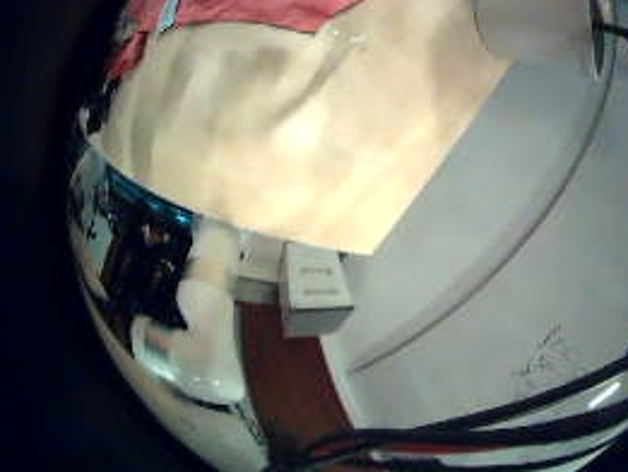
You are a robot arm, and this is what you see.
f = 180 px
distance from the surface at <333, 295> to the surface at <386, 90> (meters):
1.108
distance from the surface at <429, 254> to the surface at <357, 172> (meters):
0.657
distance from the surface at <386, 222> to the surface at <455, 169> (meters):
0.569
depth to the surface at <386, 222> (meters):
0.385
the surface at <455, 169> z-depth (meters):
0.595
the surface at <357, 172> observed depth (meters):
0.292
the surface at <429, 254> distance from lens (meters):
0.726
camera depth of the surface at <333, 295> (meters):
1.141
